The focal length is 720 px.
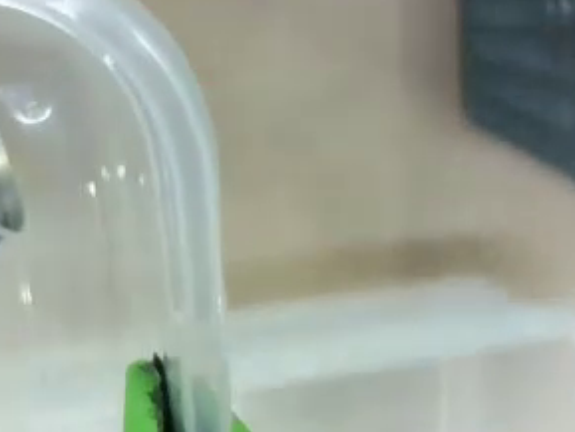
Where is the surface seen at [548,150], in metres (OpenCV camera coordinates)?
(0.107, -0.027, 0.281)

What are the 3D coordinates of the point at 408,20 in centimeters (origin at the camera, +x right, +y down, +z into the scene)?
(6.1, -9.5, 34.5)

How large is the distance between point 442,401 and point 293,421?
0.299 feet

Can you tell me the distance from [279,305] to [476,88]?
14.7cm

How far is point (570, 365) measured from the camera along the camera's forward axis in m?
0.318

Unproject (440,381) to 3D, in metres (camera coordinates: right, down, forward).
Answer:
(0.091, 0.094, 0.406)

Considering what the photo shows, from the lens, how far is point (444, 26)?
0.350m

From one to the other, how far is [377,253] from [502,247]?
0.247ft

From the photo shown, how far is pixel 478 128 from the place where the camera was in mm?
367

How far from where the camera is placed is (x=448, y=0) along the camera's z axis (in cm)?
34.7

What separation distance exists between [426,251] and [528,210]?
6.5 cm

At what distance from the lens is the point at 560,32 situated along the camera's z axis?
0.258 meters

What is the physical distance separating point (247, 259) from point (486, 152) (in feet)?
0.453

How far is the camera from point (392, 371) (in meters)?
0.396

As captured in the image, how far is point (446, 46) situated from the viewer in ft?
1.158

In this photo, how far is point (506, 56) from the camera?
309mm

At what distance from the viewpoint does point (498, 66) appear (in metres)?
0.316
